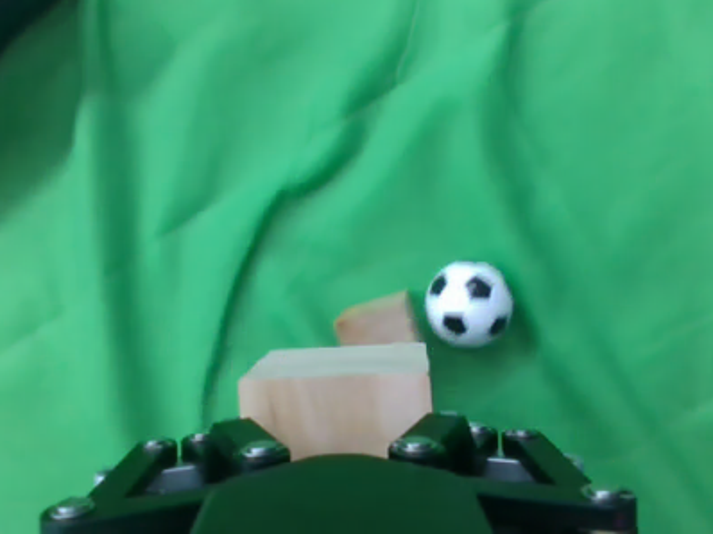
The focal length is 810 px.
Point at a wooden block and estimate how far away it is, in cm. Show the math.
Location: (377, 321)
Opposite edges: (338, 334), (413, 316)
Size in pixels = √((413 − 338)² + (334 − 316)²) = 77 px
Physical size ≈ 3.4 cm
Depth = focal length × physical size ÷ size in pixels = 810 × 3.4 ÷ 77 = 35.8 cm
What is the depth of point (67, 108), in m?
0.377
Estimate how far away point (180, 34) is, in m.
0.370
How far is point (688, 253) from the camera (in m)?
0.337
